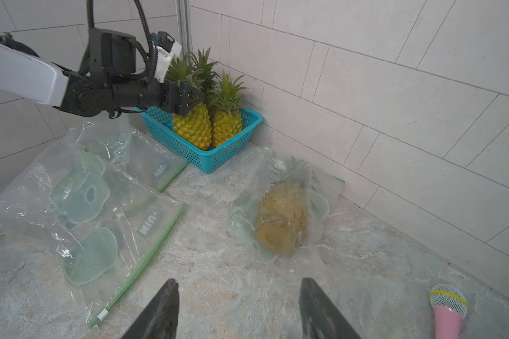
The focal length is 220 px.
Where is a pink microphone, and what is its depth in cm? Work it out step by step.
Position in the image: (445, 310)
Opposite edges: (434, 316), (466, 312)
Size in pixels = sqrt((466 - 434)^2 + (316 - 312)^2) = 32 px
Physical size ≈ 5.6 cm
Depth = focal length * physical size / size in pixels = 220 * 5.6 / 32 = 38.5 cm
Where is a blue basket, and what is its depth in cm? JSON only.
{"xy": [216, 156], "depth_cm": 59.7}
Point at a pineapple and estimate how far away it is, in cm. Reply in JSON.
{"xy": [192, 122], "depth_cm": 58.1}
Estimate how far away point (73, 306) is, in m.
0.389
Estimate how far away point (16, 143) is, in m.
0.582
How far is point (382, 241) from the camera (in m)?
0.525
